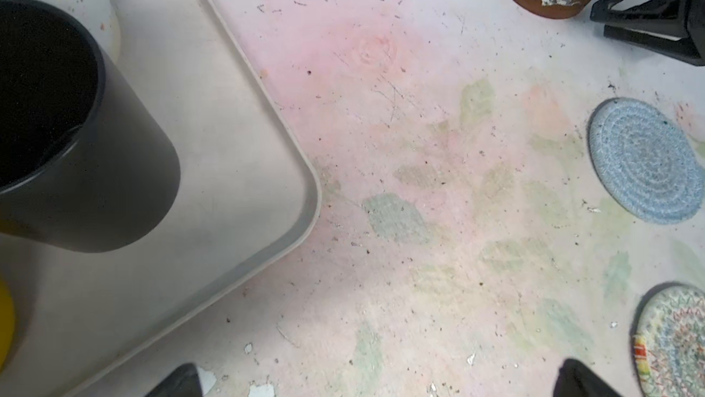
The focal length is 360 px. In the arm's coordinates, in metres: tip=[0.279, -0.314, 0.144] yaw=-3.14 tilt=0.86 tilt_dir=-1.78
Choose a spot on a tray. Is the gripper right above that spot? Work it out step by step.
Tray: at (232, 106)
Going straight down, the gripper lands at: (320, 345)
Offset right in the image ≈ -0.068 m
Offset up in the image ≈ 0.140 m
Image right, in the arm's axes = (cos(yaw), sin(yaw)) = (cos(-3.14), sin(-3.14)) = (-1.000, -0.002)
Image up, in the arm's axes = (-sin(yaw), cos(yaw)) = (0.002, -1.000)
Move = offset right × image right + offset up × image up = -0.068 × (-1.000, -0.002) + 0.140 × (0.002, -1.000) = (0.068, -0.140) m
Goal = tip + move = (0.279, -0.314) + (0.068, -0.140) = (0.347, -0.454) m
Distance to move = √(0.068² + (-0.140)²) = 0.156 m
Lined up (within 0.02 m)? 0.156 ≥ 0.02, so no
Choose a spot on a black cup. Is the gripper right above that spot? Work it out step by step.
Black cup: at (14, 127)
Going straight down, the gripper lands at: (320, 345)
Offset right in the image ≈ -0.165 m
Offset up in the image ≈ 0.100 m
Image right, in the arm's axes = (cos(yaw), sin(yaw)) = (cos(-3.14), sin(-3.14)) = (-1.000, -0.002)
Image up, in the arm's axes = (-sin(yaw), cos(yaw)) = (0.002, -1.000)
Move = offset right × image right + offset up × image up = -0.165 × (-1.000, -0.002) + 0.100 × (0.002, -1.000) = (0.165, -0.100) m
Goal = tip + move = (0.279, -0.314) + (0.165, -0.100) = (0.444, -0.414) m
Distance to move = √(0.165² + (-0.100)²) = 0.193 m
Lined up (within 0.02 m)? 0.193 ≥ 0.02, so no
